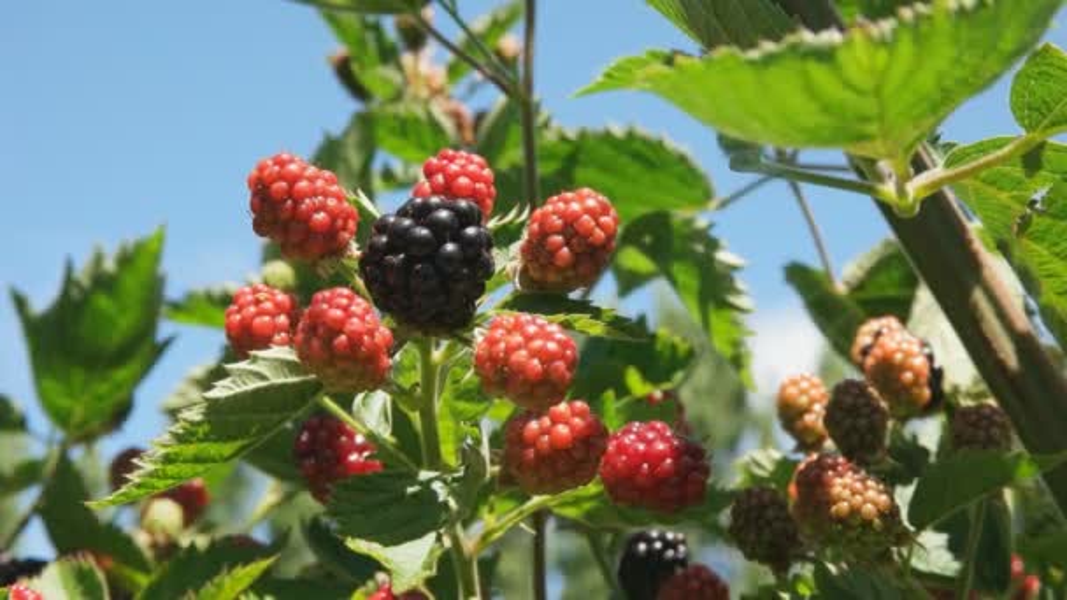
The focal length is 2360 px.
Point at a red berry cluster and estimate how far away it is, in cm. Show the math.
Position in the image: (300, 207)
Edges: (253, 169), (346, 248)
Apparent size = √((346 − 253)² + (248 − 169)²) = 122 px
Real size ≈ 2.1 cm
Distance = focal length × real size / apparent size = 2360 × 2.1 / 122 = 40.6 cm
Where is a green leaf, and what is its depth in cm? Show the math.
Position in the image: (225, 423)
Edges: (95, 506), (302, 367)
Apparent size = √((302 − 95)² + (506 − 367)²) = 249 px
Real size ≈ 4.1 cm
Distance = focal length × real size / apparent size = 2360 × 4.1 / 249 = 38.9 cm
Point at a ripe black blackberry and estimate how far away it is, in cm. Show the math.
Position in the image: (429, 264)
Edges: (404, 325), (455, 200)
Apparent size = √((455 − 404)² + (325 − 200)²) = 135 px
Real size ≈ 2.2 cm
Distance = focal length × real size / apparent size = 2360 × 2.2 / 135 = 38.5 cm
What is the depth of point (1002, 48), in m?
0.33
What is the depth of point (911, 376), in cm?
47.6
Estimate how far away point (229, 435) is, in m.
0.39
